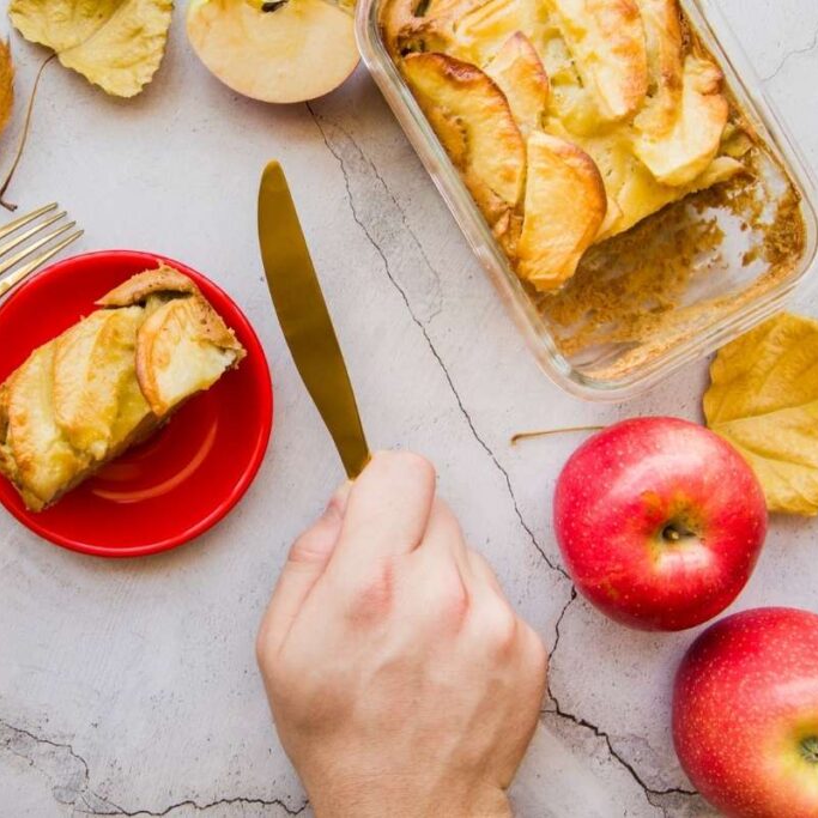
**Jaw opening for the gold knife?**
Around 1.8 centimetres

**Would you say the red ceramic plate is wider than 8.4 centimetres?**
Yep

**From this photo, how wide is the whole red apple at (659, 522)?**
Around 7.8 centimetres

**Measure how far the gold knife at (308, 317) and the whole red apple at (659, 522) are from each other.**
Around 14.8 centimetres

